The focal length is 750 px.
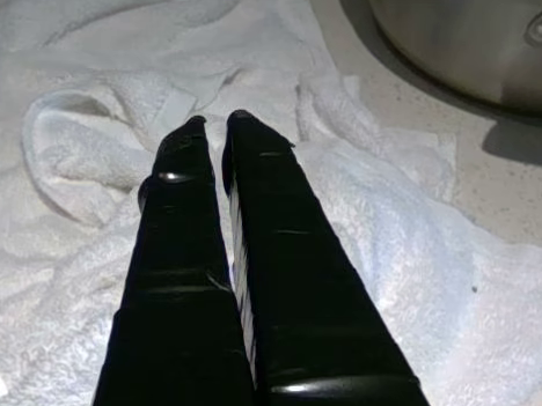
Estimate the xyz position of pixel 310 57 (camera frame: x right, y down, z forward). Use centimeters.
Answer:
(2.6, -10.2, 53.2)

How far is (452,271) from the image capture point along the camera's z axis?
0.390 metres

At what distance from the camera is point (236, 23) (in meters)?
0.550

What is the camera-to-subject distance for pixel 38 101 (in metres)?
0.435

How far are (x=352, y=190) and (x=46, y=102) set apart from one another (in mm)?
190

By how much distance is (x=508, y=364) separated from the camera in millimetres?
367

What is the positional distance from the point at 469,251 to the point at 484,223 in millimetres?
42

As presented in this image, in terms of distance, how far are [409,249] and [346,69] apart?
194mm

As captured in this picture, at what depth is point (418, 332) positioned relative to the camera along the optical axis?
0.362m

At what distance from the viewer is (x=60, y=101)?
0.440 meters

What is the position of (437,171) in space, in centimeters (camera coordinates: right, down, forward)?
(9.6, -1.9, 46.0)

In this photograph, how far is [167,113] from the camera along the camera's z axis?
44.2 cm

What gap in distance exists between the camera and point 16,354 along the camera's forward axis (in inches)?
11.34

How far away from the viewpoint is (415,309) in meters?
0.369

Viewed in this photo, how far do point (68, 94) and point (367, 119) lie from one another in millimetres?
181

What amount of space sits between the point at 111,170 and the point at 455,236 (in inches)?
7.27

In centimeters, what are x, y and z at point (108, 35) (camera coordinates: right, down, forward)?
(-11.5, -11.7, 51.3)

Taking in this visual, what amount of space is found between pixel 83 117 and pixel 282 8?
207mm
